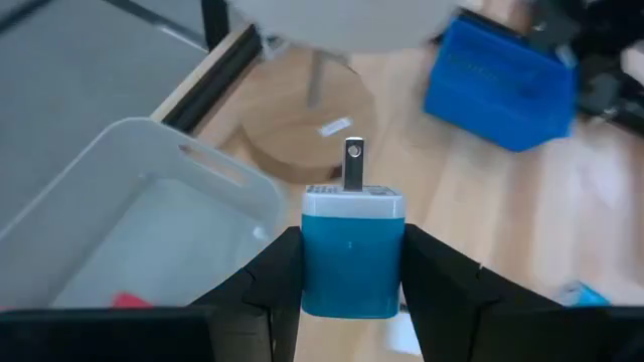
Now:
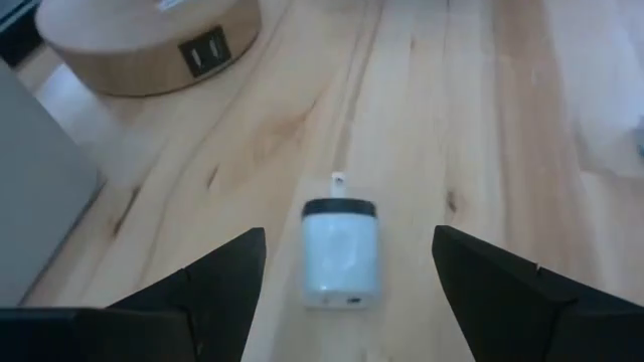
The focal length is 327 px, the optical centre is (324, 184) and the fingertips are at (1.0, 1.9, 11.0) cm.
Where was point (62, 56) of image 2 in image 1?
[249, 144]
